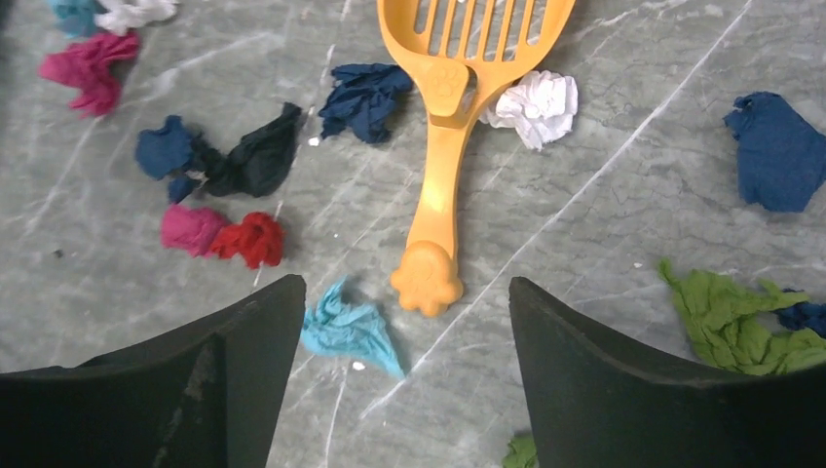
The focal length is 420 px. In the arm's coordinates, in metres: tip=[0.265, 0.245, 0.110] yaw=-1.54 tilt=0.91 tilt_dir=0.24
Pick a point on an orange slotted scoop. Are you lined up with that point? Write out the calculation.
Orange slotted scoop: at (426, 282)
Spot straight below the gripper: (448, 268)
Error right in the image ≈ -0.013 m
Error up in the image ≈ -0.008 m
Image right, in the arm's axes = (cos(yaw), sin(yaw)) = (cos(-1.54), sin(-1.54)) = (0.031, -1.000)
Image up, in the arm's axes = (-sin(yaw), cos(yaw)) = (1.000, 0.031)
Move = error right × image right + error up × image up = -0.013 × (0.031, -1.000) + (-0.008) × (1.000, 0.031) = (-0.008, 0.013) m
Goal = tip + move = (0.265, 0.245) + (-0.008, 0.013) = (0.257, 0.258) m
Distance to move = √((-0.008)² + 0.013²) = 0.015 m
Lined up (within 0.02 m)? 0.015 < 0.02, so yes
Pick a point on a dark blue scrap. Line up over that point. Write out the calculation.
Dark blue scrap: at (781, 151)
Spot straight below the gripper: (448, 268)
Error right in the image ≈ 0.153 m
Error up in the image ≈ 0.055 m
Image right, in the arm's axes = (cos(yaw), sin(yaw)) = (cos(-1.54), sin(-1.54)) = (0.031, -1.000)
Image up, in the arm's axes = (-sin(yaw), cos(yaw)) = (1.000, 0.031)
Move = error right × image right + error up × image up = 0.153 × (0.031, -1.000) + 0.055 × (1.000, 0.031) = (0.060, -0.151) m
Goal = tip + move = (0.265, 0.245) + (0.060, -0.151) = (0.325, 0.094) m
Distance to move = √(0.060² + (-0.151)²) = 0.162 m
Lined up before the move (within 0.02 m)? 0.162 ≥ 0.02, so no
